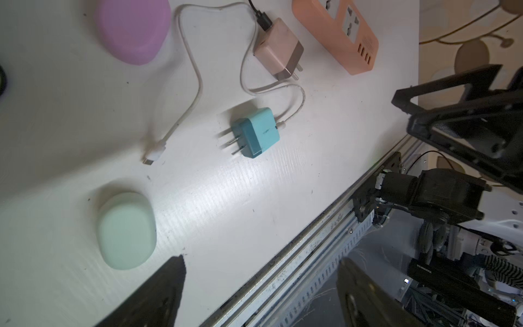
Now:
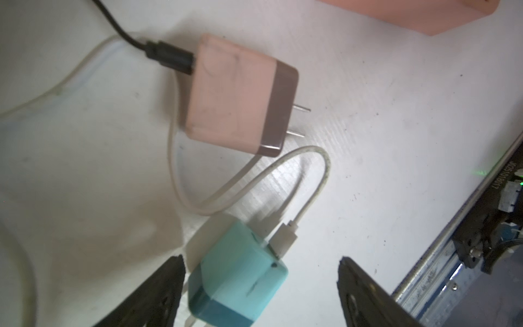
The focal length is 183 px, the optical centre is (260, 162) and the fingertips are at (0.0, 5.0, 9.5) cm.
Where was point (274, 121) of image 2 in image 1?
[292, 62]
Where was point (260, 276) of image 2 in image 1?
[270, 128]
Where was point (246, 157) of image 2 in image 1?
[271, 80]
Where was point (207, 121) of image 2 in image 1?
[272, 46]
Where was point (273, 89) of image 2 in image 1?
[294, 49]
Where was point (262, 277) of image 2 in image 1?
[270, 129]
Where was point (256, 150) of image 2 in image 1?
[283, 69]
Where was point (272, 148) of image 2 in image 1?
[288, 72]
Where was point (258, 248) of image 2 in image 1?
[272, 116]
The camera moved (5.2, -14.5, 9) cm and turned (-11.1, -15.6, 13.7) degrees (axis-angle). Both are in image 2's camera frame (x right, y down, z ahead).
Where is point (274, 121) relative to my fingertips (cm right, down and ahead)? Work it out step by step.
Same point in image 1: (292, 62)
Lens distortion: small, but non-square pixels can throw off triangulation
Depth by eye ≈ 8.7 cm
Right of the camera = (x - centre x) · depth / focal length = (274 - 260) · 8.7 / 183 = 0.7 cm
Down from the camera = (y - centre y) · depth / focal length = (121 - 162) · 8.7 / 183 = -1.9 cm
From the fingertips = (right, down, depth) - fingertips = (0.7, -1.9, 8.7) - (0.0, 5.0, 9.5) = (0.7, -6.9, -0.8) cm
Would closing now pinch that exact spot? no
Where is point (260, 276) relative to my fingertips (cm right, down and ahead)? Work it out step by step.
Same point in image 1: (270, 128)
Lens distortion: small
Corrected for the turn = (270, 128) rotated by (11.1, 15.6, -13.7) degrees = (310, 79)
Shift in y = 79 - 276 = -197 px
Pixels from centre = 79 - 162 = -83 px
Depth = (focal length · move down - pixels from centre · move ahead) / shift = (183 · (-14.5) - (-83) · 9) / (-197) = (-2653.5 - (-747)) / (-197) = -1906.5 / (-197) = 9.7 cm
Right of the camera ≈ 0.0 cm
Down from the camera ≈ 5.6 cm
From the fingertips = (right, down, depth) - fingertips = (0.0, 5.6, 9.7) - (0.0, 5.0, 9.5) = (0.0, 0.6, 0.2) cm
Would closing now pinch that exact spot? yes
